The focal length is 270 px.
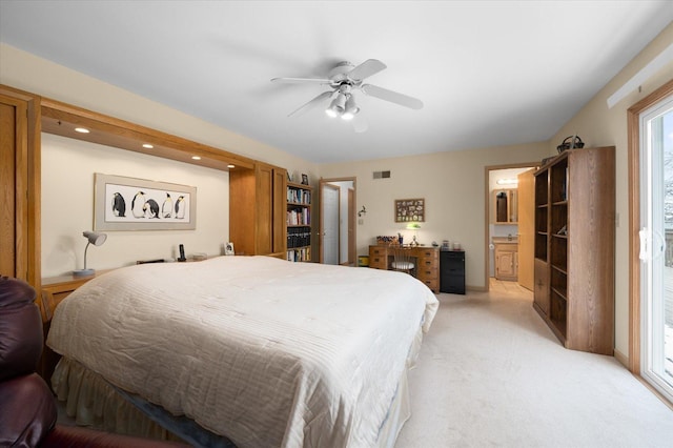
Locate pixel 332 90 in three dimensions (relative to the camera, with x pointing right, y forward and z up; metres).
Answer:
(-0.03, 2.23, 1.11)

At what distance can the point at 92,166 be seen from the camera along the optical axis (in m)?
2.39

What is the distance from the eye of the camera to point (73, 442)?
0.85m

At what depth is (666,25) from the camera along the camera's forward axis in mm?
1750

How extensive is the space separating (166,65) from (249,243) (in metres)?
2.15

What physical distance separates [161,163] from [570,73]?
13.1 feet

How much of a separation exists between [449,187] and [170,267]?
14.3 ft

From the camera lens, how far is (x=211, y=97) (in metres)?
2.70

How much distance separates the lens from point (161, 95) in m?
2.65

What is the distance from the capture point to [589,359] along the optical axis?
2340 millimetres

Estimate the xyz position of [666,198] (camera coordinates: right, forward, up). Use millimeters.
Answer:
(2379, 1936, 186)

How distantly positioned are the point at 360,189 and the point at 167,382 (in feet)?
15.1

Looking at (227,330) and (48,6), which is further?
(48,6)

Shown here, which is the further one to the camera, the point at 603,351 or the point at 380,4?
the point at 603,351

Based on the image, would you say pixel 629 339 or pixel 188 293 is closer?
pixel 188 293

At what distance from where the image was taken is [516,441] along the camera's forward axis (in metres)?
1.47

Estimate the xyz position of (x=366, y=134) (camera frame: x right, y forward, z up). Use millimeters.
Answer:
(427, 3820, 1280)

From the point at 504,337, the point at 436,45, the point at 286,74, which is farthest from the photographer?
the point at 504,337

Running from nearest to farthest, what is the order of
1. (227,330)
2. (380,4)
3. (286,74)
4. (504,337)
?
1. (227,330)
2. (380,4)
3. (286,74)
4. (504,337)

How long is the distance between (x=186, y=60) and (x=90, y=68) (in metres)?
0.85

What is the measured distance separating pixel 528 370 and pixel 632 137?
79.8 inches

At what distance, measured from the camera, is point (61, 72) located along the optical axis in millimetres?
2152

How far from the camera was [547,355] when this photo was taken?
2396mm
